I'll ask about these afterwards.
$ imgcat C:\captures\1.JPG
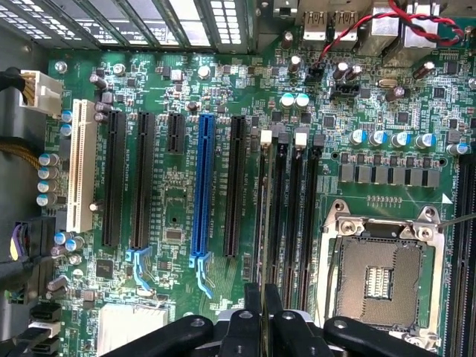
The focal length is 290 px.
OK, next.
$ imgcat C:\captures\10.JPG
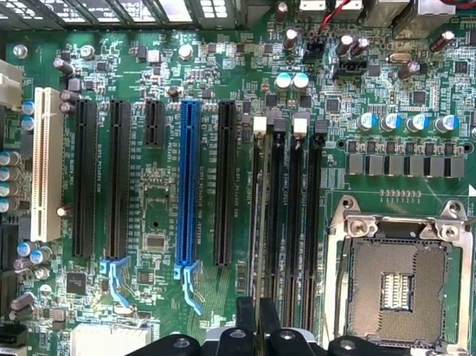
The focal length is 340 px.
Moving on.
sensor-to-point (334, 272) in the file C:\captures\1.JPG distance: 18.9 centimeters.
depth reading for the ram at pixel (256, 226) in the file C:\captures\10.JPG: 19.2 centimeters.
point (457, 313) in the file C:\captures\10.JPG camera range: 18.7 centimeters.
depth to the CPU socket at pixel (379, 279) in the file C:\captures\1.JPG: 18.7 centimeters.
